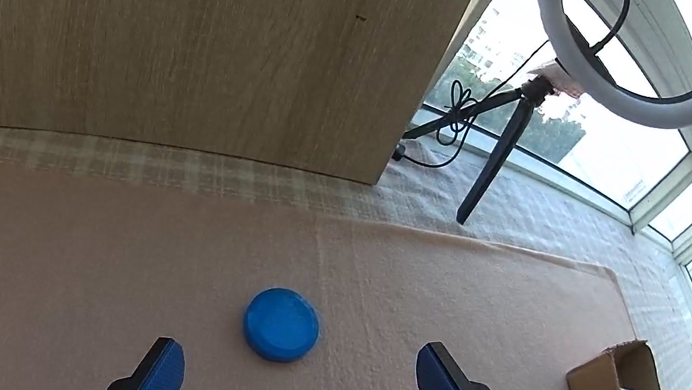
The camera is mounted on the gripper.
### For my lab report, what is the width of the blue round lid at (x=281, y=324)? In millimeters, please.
approx. 50 mm

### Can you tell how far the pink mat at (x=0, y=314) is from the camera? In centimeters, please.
approx. 17.6 cm

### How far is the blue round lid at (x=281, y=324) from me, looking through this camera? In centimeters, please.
approx. 23.5 cm

